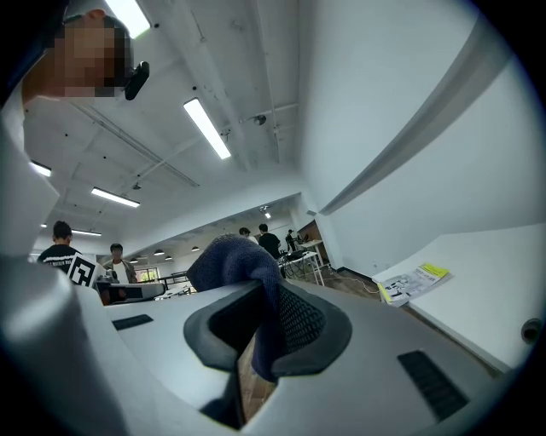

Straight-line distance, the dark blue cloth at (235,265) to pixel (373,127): 4 ft.
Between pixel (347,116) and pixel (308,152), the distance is 4 ft.
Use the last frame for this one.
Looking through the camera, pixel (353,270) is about 7 ft away.
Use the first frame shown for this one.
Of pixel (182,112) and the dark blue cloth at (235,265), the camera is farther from pixel (182,112).
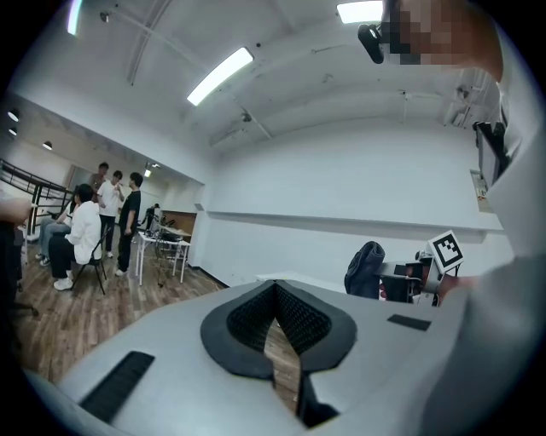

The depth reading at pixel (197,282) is 7 ft.
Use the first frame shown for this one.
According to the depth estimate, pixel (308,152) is 7 ft from the camera.
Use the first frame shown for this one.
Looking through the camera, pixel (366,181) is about 4 ft away.
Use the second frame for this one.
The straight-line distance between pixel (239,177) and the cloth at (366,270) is 9 ft.
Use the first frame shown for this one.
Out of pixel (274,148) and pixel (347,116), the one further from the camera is pixel (274,148).
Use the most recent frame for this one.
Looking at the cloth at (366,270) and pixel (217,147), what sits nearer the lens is the cloth at (366,270).
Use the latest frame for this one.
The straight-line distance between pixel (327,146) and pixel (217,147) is 9 ft.
